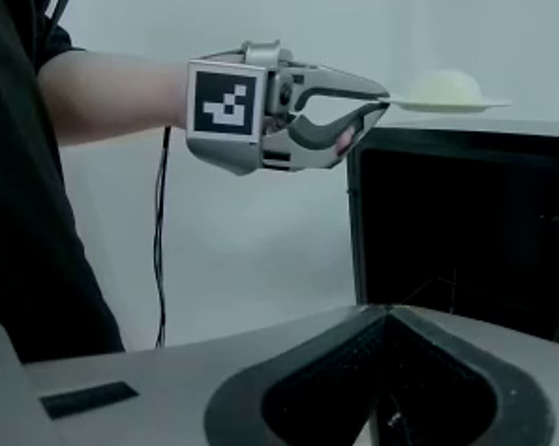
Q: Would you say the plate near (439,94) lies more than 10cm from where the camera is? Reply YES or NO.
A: YES
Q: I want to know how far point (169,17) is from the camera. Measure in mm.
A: 563mm
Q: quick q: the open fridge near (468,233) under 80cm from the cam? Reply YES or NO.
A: YES
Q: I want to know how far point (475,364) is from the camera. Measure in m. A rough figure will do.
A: 0.06m
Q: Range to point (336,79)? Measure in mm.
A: 242mm
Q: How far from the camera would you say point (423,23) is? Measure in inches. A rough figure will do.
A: 26in
